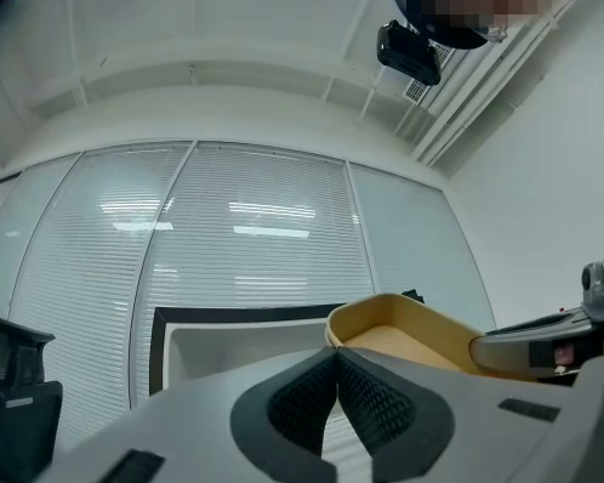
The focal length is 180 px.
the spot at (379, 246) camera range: 100 cm
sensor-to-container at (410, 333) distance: 16 cm
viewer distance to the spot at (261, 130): 128 cm
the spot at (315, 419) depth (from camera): 7 cm
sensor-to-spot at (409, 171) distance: 147 cm
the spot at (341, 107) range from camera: 183 cm
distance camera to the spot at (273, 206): 99 cm
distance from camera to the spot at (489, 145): 112 cm
